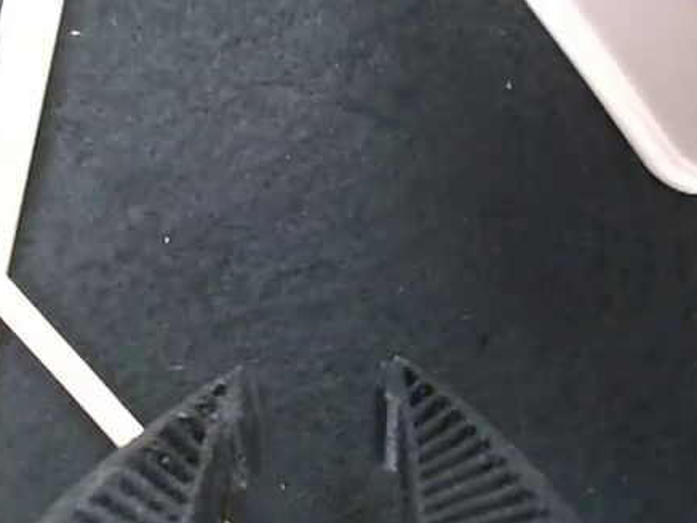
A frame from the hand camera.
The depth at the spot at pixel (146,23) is 0.157 m.
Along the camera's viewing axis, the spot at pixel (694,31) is 0.146 m out.
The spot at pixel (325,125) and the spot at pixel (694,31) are 0.075 m apart.
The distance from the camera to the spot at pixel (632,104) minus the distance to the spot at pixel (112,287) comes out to 0.024 m.
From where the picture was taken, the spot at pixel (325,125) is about 0.161 m away.
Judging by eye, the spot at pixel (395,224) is 0.160 m from the camera.
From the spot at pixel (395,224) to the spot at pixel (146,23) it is 0.069 m.
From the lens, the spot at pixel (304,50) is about 0.162 m away.
